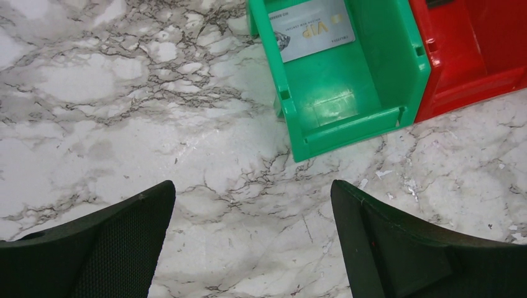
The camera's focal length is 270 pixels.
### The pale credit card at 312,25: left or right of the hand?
right

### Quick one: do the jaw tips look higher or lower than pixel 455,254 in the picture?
higher

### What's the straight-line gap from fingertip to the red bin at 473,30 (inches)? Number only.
12.1

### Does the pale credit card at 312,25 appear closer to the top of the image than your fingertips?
yes

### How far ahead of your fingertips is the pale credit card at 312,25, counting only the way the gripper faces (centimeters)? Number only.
20.4

